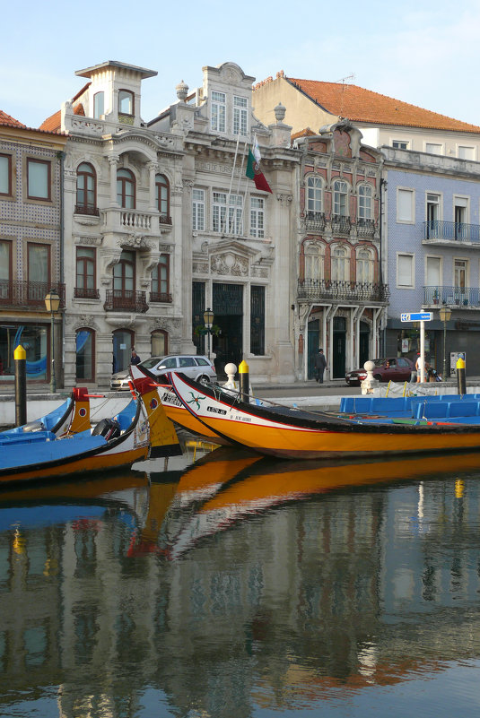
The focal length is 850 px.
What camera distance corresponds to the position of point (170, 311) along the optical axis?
38656mm

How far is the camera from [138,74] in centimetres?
3741

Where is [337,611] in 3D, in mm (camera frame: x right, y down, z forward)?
(975, 2523, 8445)

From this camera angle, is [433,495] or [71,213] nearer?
[433,495]

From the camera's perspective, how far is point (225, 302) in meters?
41.5

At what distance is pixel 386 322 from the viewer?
46906 mm

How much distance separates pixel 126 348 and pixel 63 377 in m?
3.53

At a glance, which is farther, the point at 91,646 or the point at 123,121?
the point at 123,121

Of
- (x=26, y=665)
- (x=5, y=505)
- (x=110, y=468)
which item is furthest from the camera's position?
(x=110, y=468)

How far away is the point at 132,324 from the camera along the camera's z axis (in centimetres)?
3719

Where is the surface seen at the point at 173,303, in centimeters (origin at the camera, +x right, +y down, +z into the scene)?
(-304, -255, 3875)

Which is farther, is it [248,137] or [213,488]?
[248,137]

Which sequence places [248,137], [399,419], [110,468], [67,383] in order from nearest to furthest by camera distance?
[110,468] → [399,419] → [67,383] → [248,137]

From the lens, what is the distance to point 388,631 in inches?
311

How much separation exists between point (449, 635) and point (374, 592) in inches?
56.2

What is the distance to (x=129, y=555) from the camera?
1077 centimetres

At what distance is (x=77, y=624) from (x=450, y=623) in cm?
357

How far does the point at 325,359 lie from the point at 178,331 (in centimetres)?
790

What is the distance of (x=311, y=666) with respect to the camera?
23.0ft

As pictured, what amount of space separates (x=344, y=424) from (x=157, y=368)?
14.4 metres

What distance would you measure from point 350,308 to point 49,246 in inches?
677

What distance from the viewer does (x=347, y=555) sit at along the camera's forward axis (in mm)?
10797

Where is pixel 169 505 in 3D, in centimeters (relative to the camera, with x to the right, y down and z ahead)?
(-118, 244, 1416)
